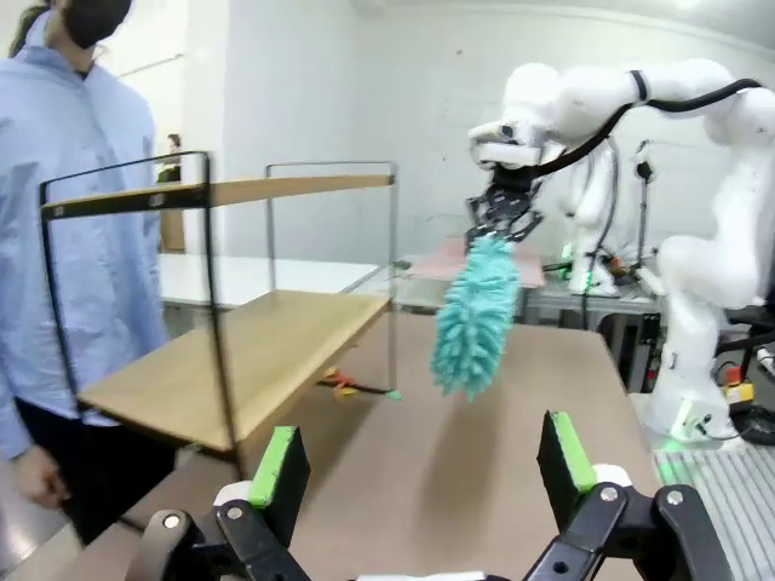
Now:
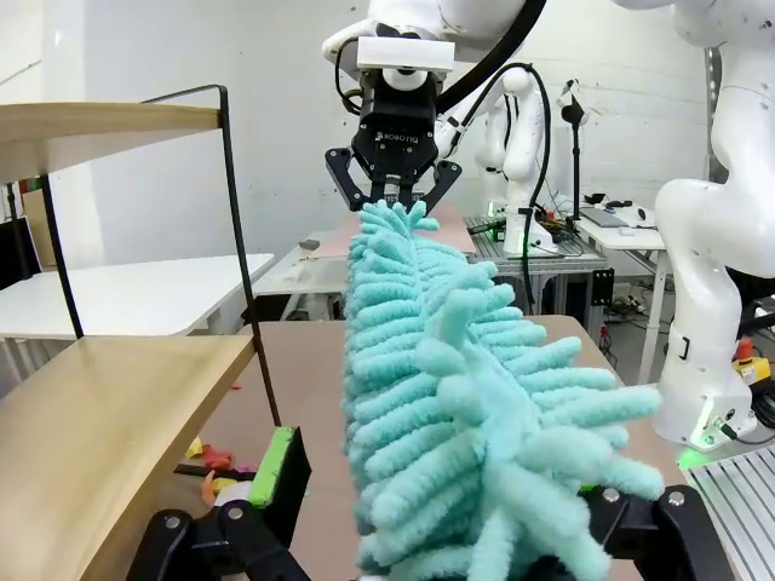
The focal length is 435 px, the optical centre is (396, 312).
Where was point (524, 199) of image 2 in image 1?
[591, 244]
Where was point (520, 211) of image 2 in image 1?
[585, 254]
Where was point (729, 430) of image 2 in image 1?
[702, 429]
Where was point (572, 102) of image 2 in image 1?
[644, 160]
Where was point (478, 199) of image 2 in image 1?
[557, 241]
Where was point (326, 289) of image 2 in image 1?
[413, 302]
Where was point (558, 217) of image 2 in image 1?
[623, 264]
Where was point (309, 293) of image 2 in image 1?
[398, 304]
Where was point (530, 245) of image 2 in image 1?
[591, 285]
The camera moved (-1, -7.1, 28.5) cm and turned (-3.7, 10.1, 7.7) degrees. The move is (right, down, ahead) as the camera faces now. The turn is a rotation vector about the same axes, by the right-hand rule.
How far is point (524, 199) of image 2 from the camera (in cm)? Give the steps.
In image 1: (591, 244)
Lens distortion: too large to triangulate
Depth ≈ 152.6 cm
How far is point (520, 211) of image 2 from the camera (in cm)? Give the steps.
In image 1: (585, 254)
Lens distortion: too large to triangulate
Depth ≈ 154.9 cm
